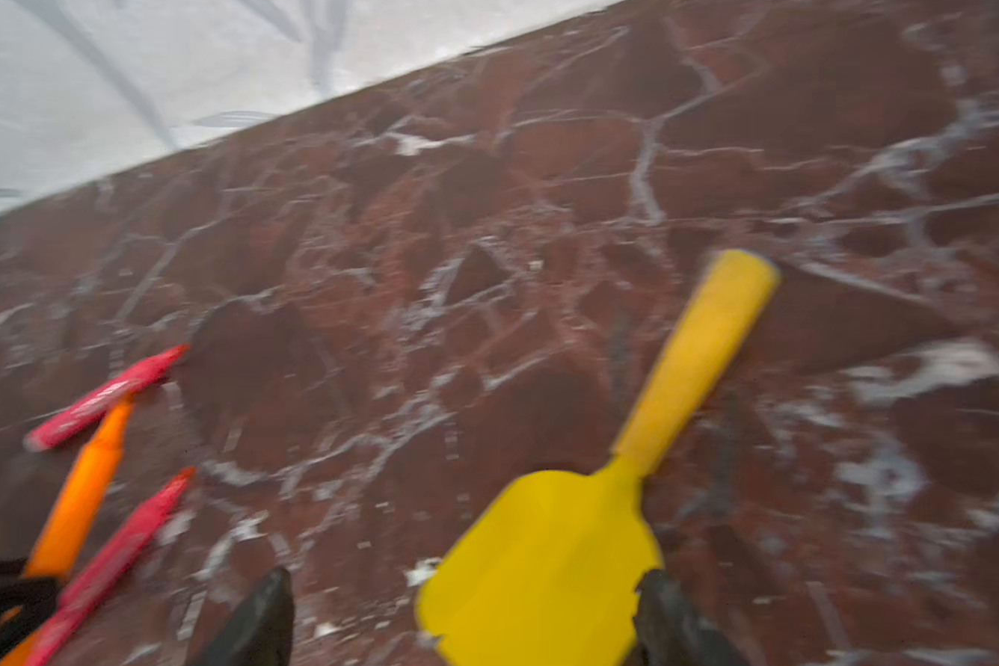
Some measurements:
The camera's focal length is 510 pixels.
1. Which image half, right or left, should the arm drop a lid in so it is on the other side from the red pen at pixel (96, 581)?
Right.
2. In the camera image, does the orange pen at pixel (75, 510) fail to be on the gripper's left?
No.
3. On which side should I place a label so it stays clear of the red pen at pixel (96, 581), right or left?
Right.
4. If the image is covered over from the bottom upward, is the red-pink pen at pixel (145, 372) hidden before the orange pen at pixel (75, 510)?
No.
